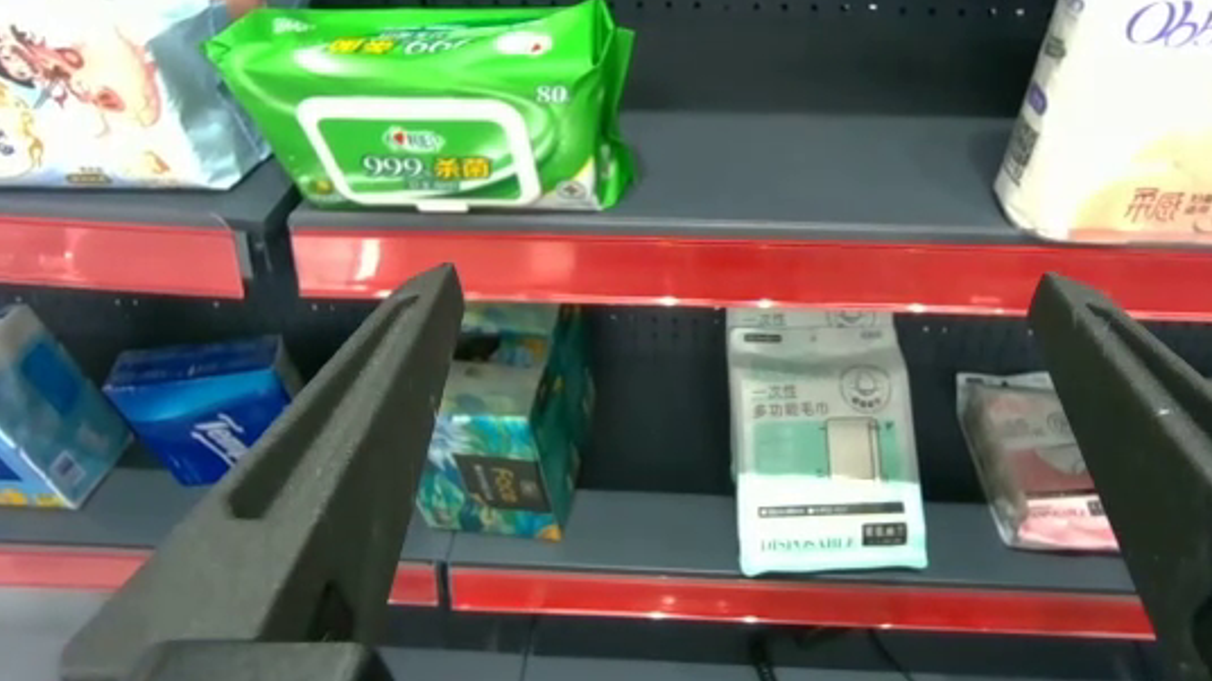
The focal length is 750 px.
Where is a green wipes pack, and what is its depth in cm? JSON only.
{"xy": [428, 109], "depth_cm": 36.5}
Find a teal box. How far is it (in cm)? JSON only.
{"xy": [512, 417], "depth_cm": 57.9}
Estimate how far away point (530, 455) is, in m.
0.606
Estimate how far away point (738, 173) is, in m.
0.461
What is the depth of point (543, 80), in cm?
35.9
